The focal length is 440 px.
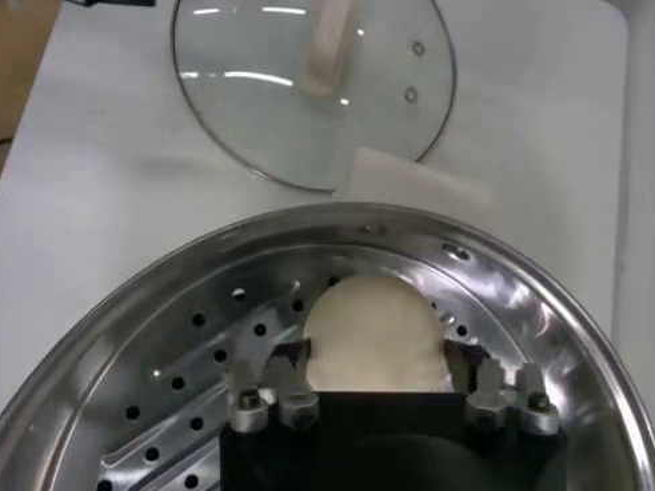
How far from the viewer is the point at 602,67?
496 mm

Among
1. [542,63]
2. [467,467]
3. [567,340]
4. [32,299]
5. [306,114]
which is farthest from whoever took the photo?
[542,63]

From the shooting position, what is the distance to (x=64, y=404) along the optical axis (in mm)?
194

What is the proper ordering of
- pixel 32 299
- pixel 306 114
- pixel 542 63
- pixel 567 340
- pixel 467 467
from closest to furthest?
pixel 467 467 → pixel 567 340 → pixel 32 299 → pixel 306 114 → pixel 542 63

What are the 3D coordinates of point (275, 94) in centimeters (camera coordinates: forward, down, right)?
(42.0, -14.4, -4.9)

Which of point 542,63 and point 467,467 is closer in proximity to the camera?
point 467,467

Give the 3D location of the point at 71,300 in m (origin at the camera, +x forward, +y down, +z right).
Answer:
(0.368, 0.045, -0.207)

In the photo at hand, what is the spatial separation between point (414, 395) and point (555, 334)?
0.10 m

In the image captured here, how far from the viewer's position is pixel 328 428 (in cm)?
14.5

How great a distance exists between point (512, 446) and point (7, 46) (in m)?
1.34

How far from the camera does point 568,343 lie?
205 millimetres

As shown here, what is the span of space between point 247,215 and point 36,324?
0.19m

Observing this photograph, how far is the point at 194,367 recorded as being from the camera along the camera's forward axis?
0.24 meters

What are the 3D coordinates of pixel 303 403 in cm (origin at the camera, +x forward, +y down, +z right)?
(14.7, 5.3, -0.8)

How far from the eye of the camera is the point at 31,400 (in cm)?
20.2

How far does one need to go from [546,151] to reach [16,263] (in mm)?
513

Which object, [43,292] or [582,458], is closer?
[582,458]

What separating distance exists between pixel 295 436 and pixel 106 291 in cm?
29.0

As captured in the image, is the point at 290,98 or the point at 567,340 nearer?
the point at 567,340

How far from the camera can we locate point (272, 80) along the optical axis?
0.42 meters

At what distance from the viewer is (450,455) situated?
0.415 feet

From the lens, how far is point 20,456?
0.581ft

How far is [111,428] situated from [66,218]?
225mm
